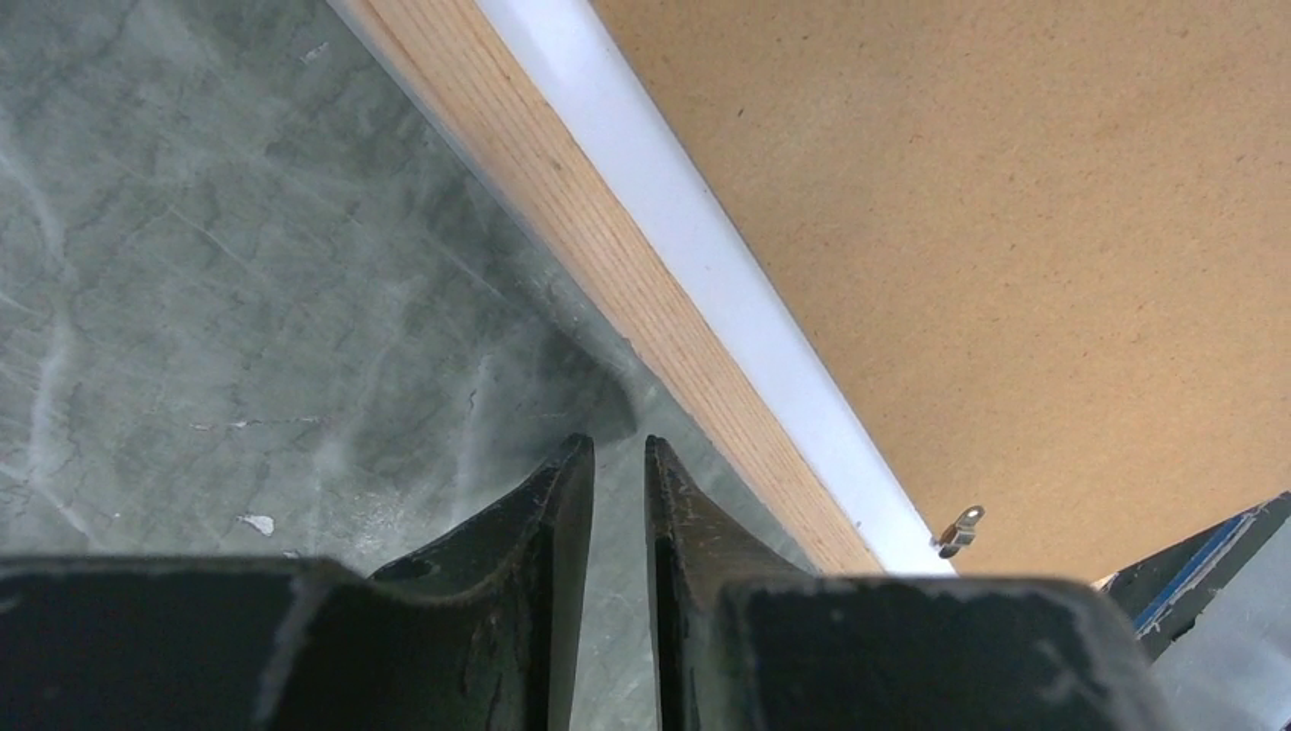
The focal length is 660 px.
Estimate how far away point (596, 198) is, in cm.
12.5
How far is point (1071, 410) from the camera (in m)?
0.203
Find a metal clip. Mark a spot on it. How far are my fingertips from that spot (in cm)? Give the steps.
Where the fingertips would meet: at (616, 447), depth ≈ 14.9 cm
Metal clip: at (956, 536), depth ≈ 22.1 cm
Forward = object depth - fingertip depth = 22.1 - 14.9 = 7.2 cm
Right of the fingertips ≈ 11.2 cm
Down from the fingertips ≈ 3.9 cm
Distance = √(forward² + right² + down²) = √(7.2² + 11.2² + 3.9²) = 13.9 cm
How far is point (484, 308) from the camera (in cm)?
13.1
